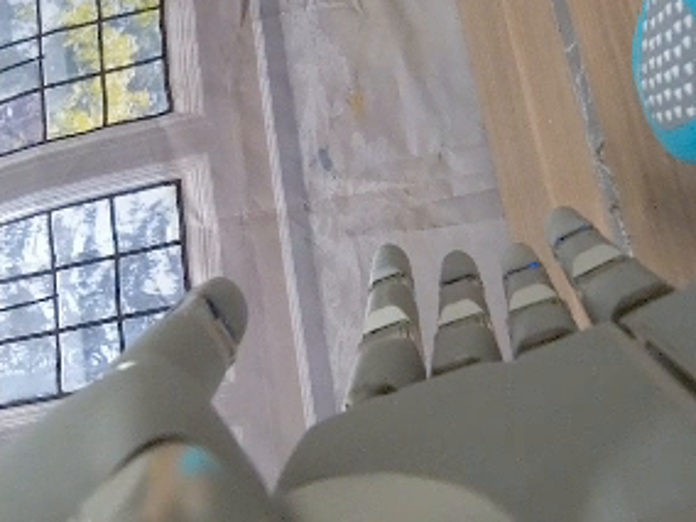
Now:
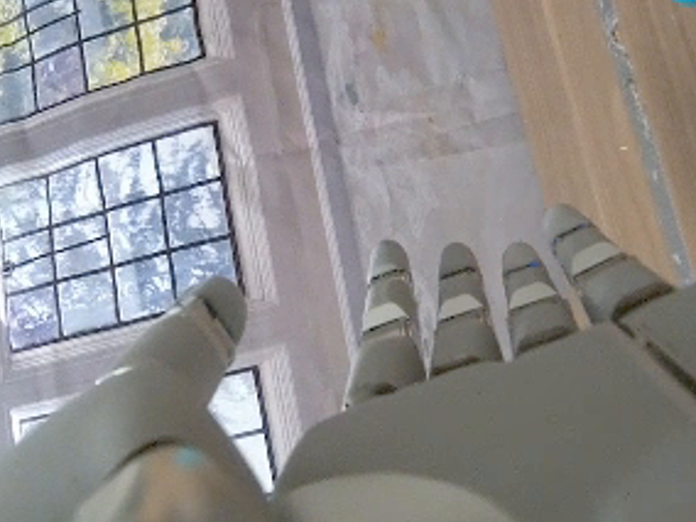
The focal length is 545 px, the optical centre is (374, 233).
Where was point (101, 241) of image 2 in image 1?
[48, 302]
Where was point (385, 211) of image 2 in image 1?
[355, 286]
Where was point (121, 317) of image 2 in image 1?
[62, 387]
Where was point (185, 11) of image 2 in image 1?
[155, 63]
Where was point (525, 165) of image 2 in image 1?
[504, 246]
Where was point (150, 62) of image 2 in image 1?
[115, 114]
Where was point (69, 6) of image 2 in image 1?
[34, 50]
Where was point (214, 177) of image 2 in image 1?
[173, 240]
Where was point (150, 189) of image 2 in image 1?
[105, 249]
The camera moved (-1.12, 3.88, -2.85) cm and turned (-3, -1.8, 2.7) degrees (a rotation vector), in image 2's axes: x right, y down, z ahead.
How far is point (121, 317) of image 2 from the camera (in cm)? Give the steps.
In image 1: (62, 387)
Lens distortion: small, but non-square pixels can throw off triangulation
Depth by eye ≈ 54.5 cm
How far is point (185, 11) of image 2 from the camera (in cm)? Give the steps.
In image 1: (155, 63)
Lens distortion: small, but non-square pixels can throw off triangulation
Depth by eye ≈ 56.7 cm
